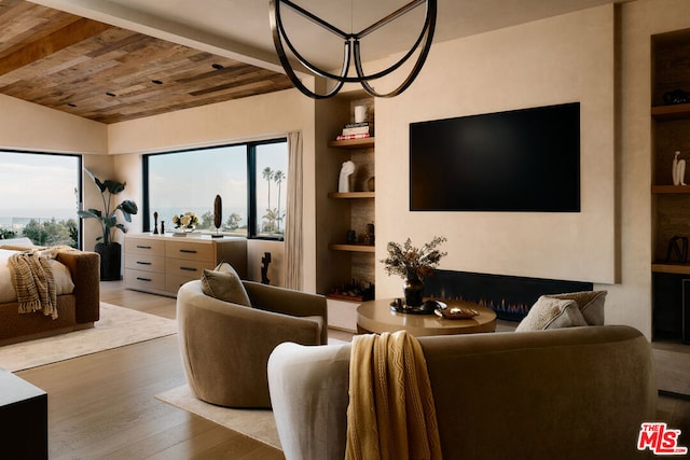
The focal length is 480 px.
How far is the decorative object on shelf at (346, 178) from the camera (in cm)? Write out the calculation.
Endpoints: (349, 160), (342, 192)
Real size ≈ 35.1 cm
Size in the image = √((349 - 342)² + (192 - 160)²) = 33 px
Distance = focal length · real size / size in the image = 480 · 35.1 / 33 = 510.5 cm
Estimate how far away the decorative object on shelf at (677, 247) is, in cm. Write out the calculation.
Endpoints: (677, 234), (677, 263)
Real size ≈ 20.1 cm
Size in the image = 263 - 234 = 29 px
Distance = focal length · real size / size in the image = 480 · 20.1 / 29 = 332.7 cm
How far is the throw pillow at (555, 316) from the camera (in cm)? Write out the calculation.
Endpoints: (514, 331), (587, 323)
Real size ≈ 28.6 cm
Size in the image = √((587 - 514)² + (331 - 323)²) = 73 px
Distance = focal length · real size / size in the image = 480 · 28.6 / 73 = 188.1 cm
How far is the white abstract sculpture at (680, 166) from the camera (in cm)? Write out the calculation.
Endpoints: (679, 151), (679, 185)
Real size ≈ 23.1 cm
Size in the image = 185 - 151 = 34 px
Distance = focal length · real size / size in the image = 480 · 23.1 / 34 = 326.1 cm
